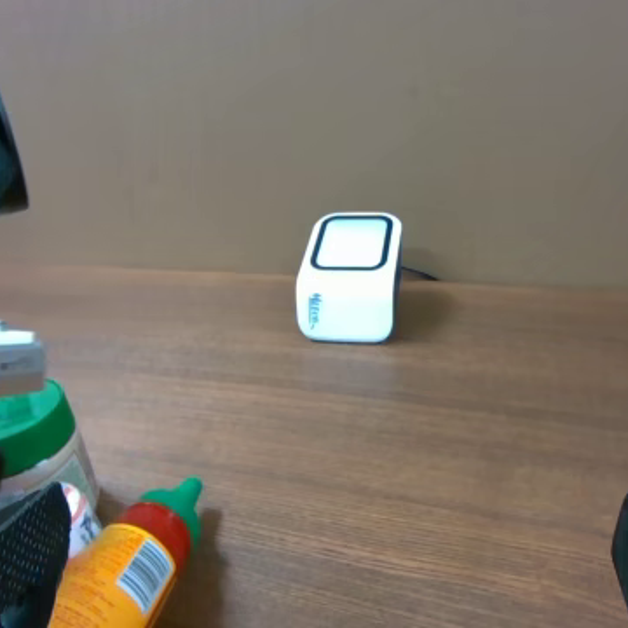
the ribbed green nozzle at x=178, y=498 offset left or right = 9.2 cm left
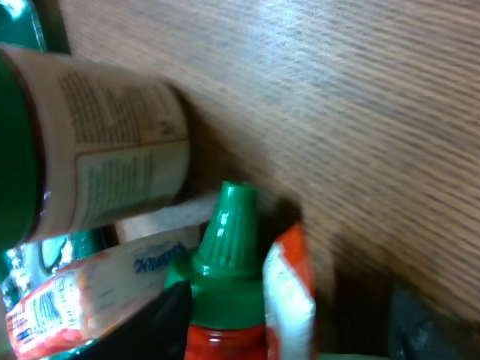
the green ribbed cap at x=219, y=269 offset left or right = 2.1 cm left
